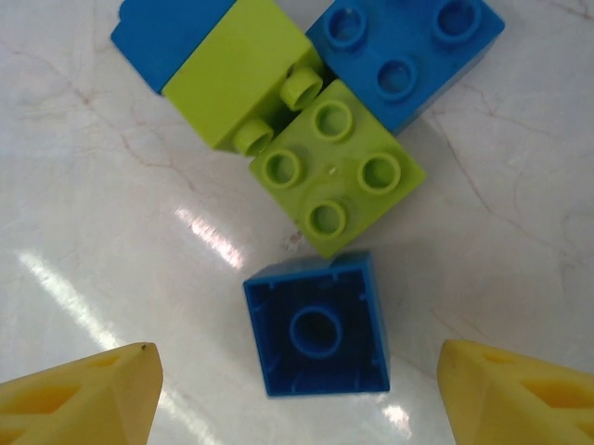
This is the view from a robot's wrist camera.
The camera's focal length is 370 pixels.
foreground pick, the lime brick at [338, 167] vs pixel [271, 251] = the lime brick at [338, 167]
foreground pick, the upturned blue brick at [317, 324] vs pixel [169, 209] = the upturned blue brick at [317, 324]
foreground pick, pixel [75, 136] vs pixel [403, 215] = pixel [403, 215]
